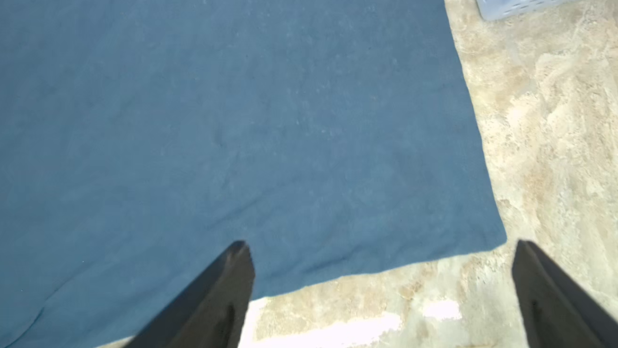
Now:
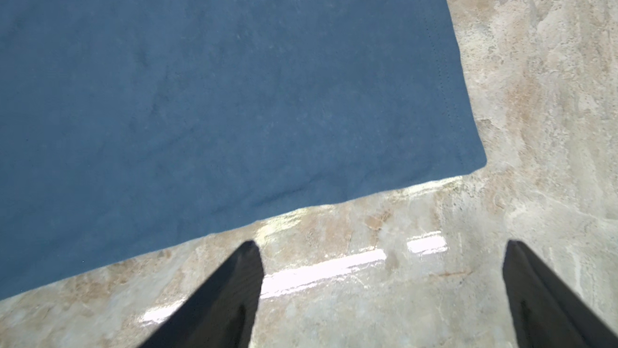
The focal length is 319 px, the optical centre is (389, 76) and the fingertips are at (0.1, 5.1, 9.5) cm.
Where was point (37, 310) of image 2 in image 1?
out of view
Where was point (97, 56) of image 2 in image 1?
[183, 136]
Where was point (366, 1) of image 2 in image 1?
[403, 94]
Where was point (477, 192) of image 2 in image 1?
[498, 267]
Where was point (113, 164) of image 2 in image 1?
[188, 230]
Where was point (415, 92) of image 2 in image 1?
[443, 173]
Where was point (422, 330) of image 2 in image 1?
out of view
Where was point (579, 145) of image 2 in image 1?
[589, 225]
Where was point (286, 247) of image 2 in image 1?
[329, 313]
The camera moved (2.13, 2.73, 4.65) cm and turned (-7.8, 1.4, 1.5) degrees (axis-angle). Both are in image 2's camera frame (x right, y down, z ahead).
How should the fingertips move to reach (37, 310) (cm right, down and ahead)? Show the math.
Same point in image 1: out of view, so can't triangulate
Depth ~ 20.0 cm
Right of the camera ~ -22.2 cm
Down from the camera ~ 13.8 cm
Offset = (right, down, depth) - fingertips = (-22.2, 13.8, 20.0) - (0.1, 5.1, 9.5) = (-22.3, 8.7, 10.5) cm
Would the fingertips close on that exact spot? no
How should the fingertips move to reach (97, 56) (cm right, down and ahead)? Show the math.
Same point in image 1: (183, 136)
Lens distortion: small
Corrected for the turn = (183, 136) rotated by (7.8, -1.4, -1.5) degrees = (177, 98)
Disparity in x = 177 - 97 = 80 px
Pixels from centre = 177 - 389 = -212 px
Depth = (focal length * move right - pixels from centre * move ahead) / disparity = (319 * 2.13 - (-212) * 4.65) / 80 = (679.47 - (-985.8)) / 80 = 1665.27 / 80 = 20.8 cm
Right of the camera = (x - centre x) * depth / focal length = (97 - 389) * 20.8 / 319 = -19.0 cm
Down from the camera = (y - centre y) * depth / focal length = (56 - 76) * 20.8 / 319 = -1.3 cm
Offset = (right, down, depth) - fingertips = (-19.0, -1.3, 20.8) - (0.1, 5.1, 9.5) = (-19.1, -6.4, 11.3) cm
Would the fingertips close on that exact spot? no
